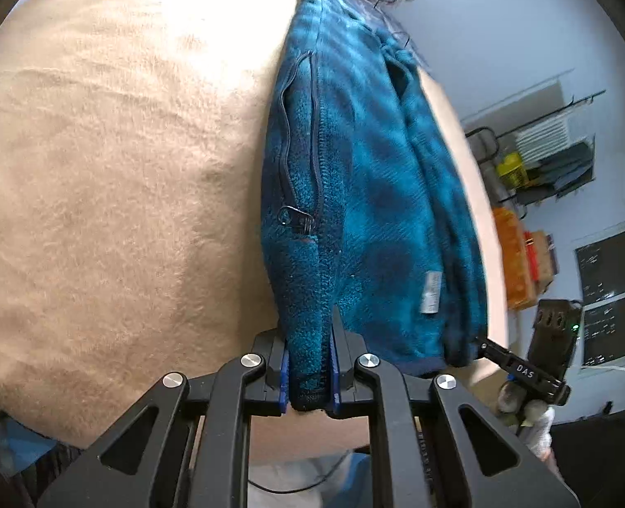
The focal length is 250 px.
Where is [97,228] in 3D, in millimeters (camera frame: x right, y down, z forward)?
(-94, -10, 80)

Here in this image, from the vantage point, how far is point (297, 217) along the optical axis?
0.11 m

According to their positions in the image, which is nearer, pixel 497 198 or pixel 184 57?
pixel 184 57

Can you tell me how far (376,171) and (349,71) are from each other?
102mm

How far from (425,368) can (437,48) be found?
2.07 m

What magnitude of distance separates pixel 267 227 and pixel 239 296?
0.04m

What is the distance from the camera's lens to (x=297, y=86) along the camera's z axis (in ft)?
0.45

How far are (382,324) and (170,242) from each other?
133 millimetres

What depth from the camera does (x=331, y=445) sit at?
0.13m

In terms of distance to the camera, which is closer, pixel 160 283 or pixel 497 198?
pixel 160 283

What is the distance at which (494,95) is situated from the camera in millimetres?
1449

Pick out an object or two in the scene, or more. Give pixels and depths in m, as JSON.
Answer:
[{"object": "tan bed cover", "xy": [113, 185], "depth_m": 0.087}]

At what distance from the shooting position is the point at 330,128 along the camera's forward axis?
0.444 feet

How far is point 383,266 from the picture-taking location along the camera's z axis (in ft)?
0.54

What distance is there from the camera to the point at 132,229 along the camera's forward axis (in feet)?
0.30

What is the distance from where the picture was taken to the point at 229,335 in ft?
0.37

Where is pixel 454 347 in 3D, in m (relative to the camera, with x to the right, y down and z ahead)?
(0.143, 0.095, 0.213)

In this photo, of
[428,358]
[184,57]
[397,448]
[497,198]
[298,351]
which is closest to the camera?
[397,448]
